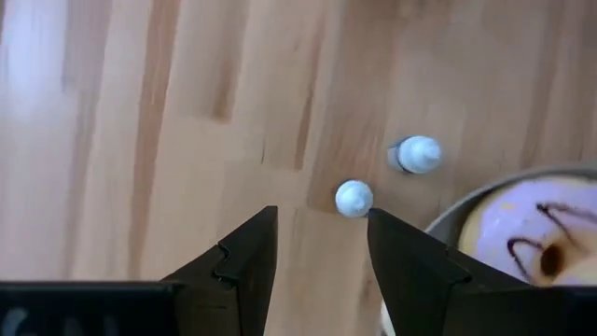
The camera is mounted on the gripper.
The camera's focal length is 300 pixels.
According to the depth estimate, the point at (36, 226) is 19 cm from the camera.
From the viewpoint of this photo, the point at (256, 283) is 7 cm away.
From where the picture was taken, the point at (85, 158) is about 19 cm away.
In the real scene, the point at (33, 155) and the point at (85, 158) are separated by 4 cm, point to point.
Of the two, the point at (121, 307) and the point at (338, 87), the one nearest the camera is the point at (121, 307).
